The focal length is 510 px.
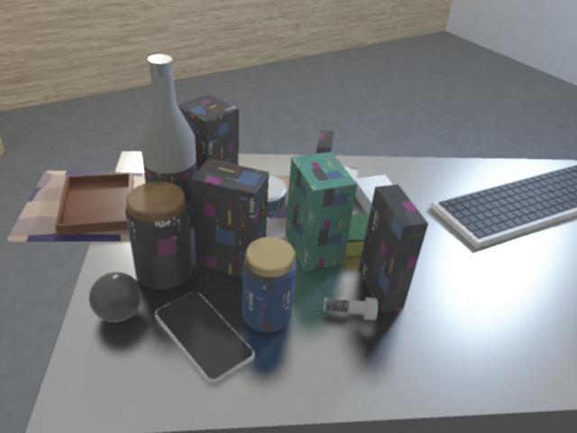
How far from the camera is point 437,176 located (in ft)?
3.470

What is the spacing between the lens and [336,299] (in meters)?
0.733

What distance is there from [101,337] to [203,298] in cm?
14.2

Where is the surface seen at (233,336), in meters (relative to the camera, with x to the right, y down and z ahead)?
(-0.073, 0.160, 0.691)

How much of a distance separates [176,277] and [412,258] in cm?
33.7

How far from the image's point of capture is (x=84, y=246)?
2.064 metres

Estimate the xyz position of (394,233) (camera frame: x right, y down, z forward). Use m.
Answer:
(0.141, 0.022, 0.675)

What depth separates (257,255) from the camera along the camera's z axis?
652mm

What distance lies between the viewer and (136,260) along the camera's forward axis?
0.733 metres

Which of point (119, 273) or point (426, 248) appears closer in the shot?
point (119, 273)

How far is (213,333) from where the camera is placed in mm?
692

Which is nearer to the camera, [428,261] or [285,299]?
[285,299]

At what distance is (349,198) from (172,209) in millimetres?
249

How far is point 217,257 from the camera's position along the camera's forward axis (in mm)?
779

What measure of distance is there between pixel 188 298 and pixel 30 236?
29.6cm

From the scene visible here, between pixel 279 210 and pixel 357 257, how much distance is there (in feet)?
0.571

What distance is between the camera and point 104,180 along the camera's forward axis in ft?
3.140

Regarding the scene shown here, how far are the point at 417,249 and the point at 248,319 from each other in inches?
9.79

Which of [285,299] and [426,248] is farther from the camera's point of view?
[426,248]

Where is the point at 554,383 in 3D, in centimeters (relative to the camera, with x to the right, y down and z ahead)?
(35.4, 22.2, 66.7)

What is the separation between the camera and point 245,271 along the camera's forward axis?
0.657 metres
